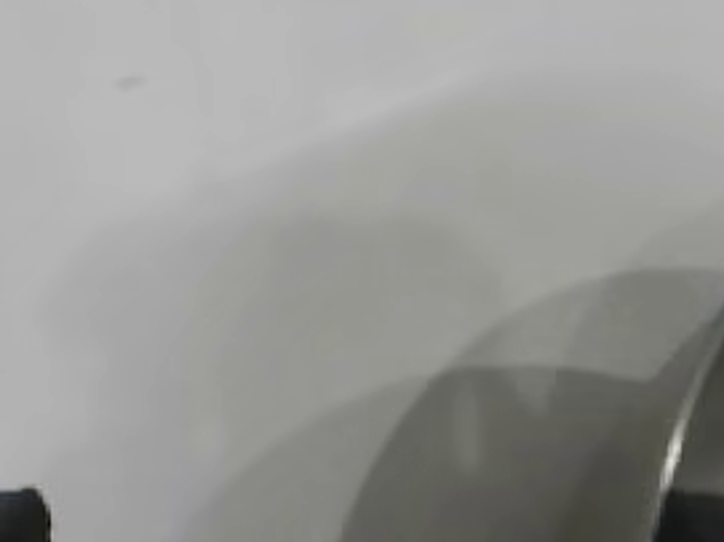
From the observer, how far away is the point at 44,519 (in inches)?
4.68

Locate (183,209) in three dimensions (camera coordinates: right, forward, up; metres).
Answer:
(-0.038, 0.292, 0.013)

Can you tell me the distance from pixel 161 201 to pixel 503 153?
91 mm

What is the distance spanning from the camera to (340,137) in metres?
0.318

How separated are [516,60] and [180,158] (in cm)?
10.0

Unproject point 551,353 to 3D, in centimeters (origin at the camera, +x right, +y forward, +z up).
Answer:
(4.4, 31.9, -1.9)

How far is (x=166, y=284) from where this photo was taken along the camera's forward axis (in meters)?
0.284

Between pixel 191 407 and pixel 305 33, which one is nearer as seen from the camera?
pixel 191 407

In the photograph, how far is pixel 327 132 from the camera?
31.7 centimetres

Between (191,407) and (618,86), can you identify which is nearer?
(191,407)

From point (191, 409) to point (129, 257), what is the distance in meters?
0.034

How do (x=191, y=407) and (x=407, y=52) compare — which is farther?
(x=407, y=52)

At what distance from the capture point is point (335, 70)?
32.5 cm

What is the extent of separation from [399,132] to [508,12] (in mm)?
54

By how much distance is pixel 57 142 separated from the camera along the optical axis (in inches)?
11.26

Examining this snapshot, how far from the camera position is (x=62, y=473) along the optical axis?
0.259 m

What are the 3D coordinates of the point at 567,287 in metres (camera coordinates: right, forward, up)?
(0.049, 0.328, -0.004)

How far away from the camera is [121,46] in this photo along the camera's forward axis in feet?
0.990

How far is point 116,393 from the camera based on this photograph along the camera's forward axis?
27.0cm

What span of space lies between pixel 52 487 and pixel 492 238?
12.1 cm

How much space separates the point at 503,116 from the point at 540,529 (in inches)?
4.09
